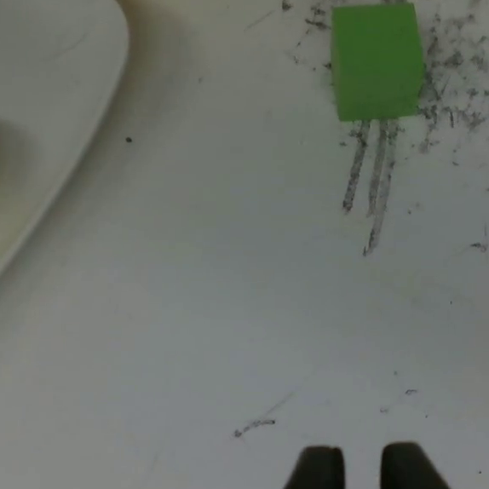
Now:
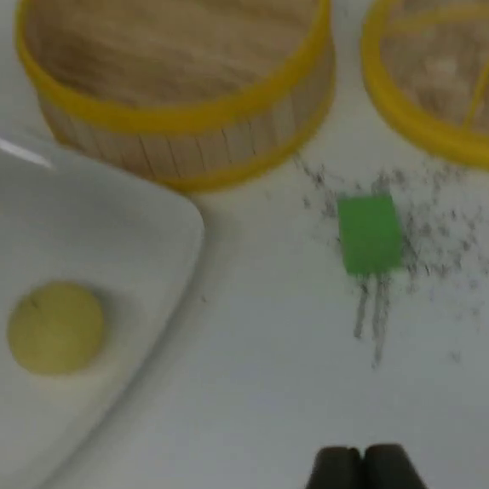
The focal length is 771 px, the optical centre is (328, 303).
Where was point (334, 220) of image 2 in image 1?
[325, 35]
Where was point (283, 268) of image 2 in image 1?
[245, 102]
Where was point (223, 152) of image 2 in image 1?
out of view
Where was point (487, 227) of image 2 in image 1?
out of view
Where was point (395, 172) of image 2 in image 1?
out of view
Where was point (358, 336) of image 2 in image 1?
[347, 207]
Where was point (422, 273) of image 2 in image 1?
[445, 122]
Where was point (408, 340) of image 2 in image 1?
[418, 223]
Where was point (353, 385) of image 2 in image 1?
[337, 285]
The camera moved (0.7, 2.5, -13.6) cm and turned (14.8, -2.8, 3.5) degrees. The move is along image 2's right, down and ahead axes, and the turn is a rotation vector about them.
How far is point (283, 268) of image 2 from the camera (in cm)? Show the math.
Match in image 1: (245, 102)
Lens distortion: small
Corrected for the turn = (245, 102) rotated by (-14.8, 2.8, -3.5) degrees = (279, 310)
Parallax in y = 310 - 268 = 42 px
Pixels from centre = 310 - 303 = 7 px
Depth = (focal length * move down - pixels from centre * move ahead) / parallax = (771 * 2.5 - 7 * (-13.6)) / 42 = (1927.5 - (-95.2)) / 42 = 2022.7 / 42 = 48.2 cm
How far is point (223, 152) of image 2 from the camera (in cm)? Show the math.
Match in image 1: out of view, so can't triangulate
Estimated depth ~ 49.9 cm
